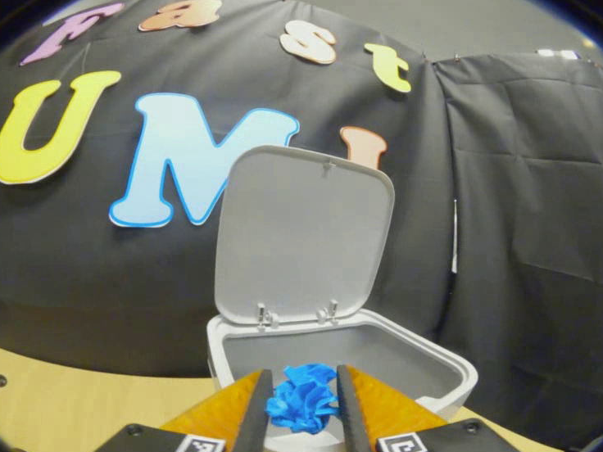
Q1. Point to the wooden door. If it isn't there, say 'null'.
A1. null

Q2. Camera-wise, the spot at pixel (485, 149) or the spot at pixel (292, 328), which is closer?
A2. The spot at pixel (292, 328)

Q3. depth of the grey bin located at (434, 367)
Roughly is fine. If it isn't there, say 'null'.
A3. Approx. 215 millimeters

